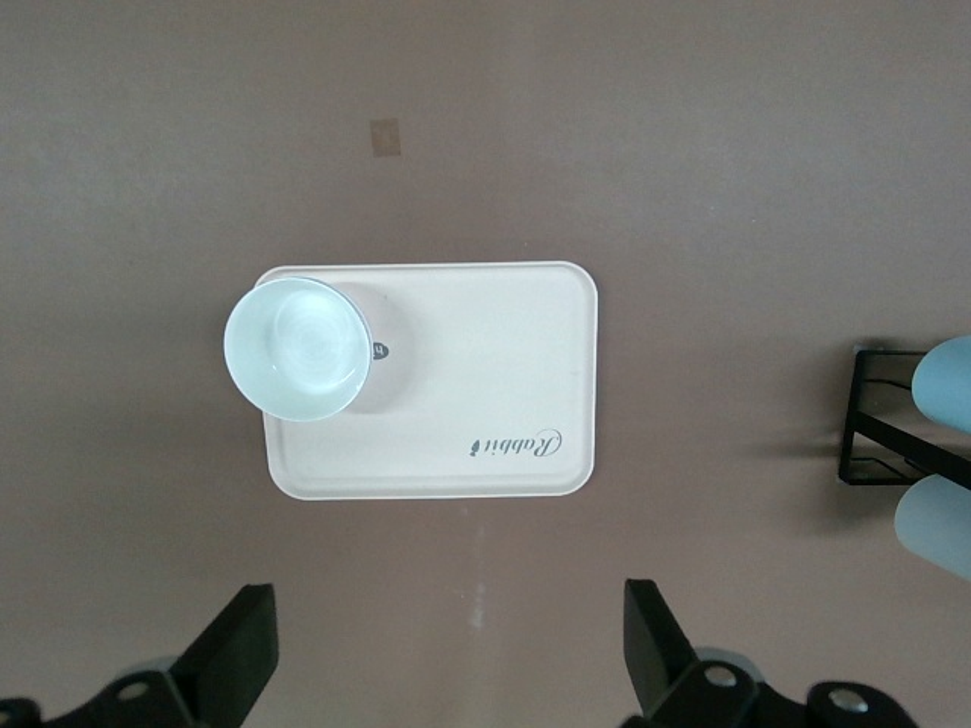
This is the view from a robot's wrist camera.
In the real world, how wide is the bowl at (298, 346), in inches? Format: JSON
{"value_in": 4.7}
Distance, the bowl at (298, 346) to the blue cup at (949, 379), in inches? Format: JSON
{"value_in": 20.8}
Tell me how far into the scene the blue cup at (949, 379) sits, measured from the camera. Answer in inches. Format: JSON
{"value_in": 17.6}
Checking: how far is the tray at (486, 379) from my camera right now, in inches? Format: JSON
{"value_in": 21.5}
